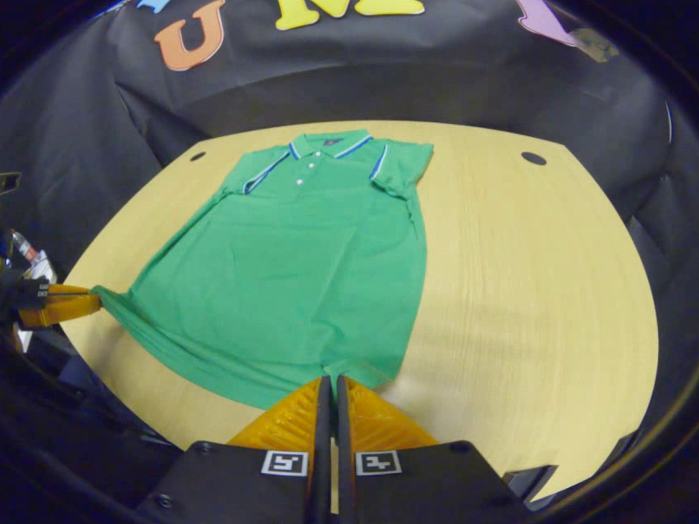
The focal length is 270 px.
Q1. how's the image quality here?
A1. a bit soft, with fisheye distortion

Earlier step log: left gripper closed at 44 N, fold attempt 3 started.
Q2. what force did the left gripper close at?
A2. 44 N

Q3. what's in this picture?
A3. Two orange-fingered grippers at the hem of a green polo shirt laid out on a wooden table.

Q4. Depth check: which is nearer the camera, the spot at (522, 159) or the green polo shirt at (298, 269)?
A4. The green polo shirt at (298, 269), by the look of it.

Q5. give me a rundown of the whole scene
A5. A green polo shirt is spread out on a light wood tabletop, with its collar at the far end. A gripper with orange fingers is at the bottom of the frame by the hem, and another orange-tipped gripper holds the hem's left corner. Behind the table is black sheeting with colourful cut-out letters on it.

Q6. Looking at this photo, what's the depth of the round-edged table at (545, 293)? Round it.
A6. I'd estimate 23 centimetres.

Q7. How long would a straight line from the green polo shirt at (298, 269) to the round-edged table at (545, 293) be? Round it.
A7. ~28 centimetres

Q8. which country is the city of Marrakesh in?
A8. Morocco

